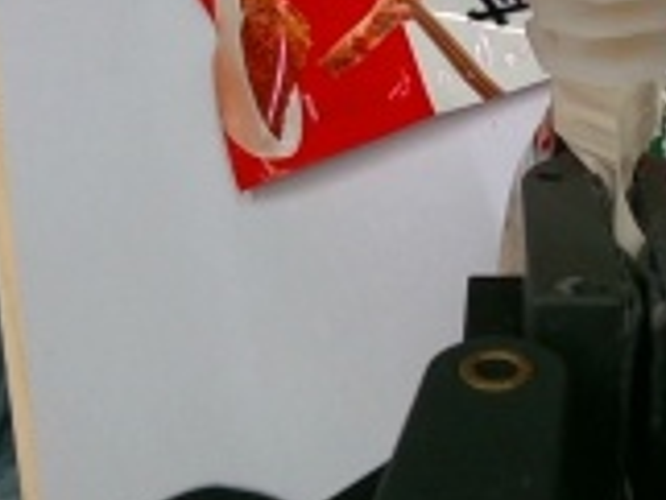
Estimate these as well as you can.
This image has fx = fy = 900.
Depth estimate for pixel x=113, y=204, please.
30.8 centimeters

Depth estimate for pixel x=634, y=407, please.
8.0 centimeters

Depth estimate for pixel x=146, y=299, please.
29.6 centimeters

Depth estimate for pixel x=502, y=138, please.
28.5 centimeters

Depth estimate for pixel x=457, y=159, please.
28.6 centimeters

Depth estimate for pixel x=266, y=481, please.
27.3 centimeters

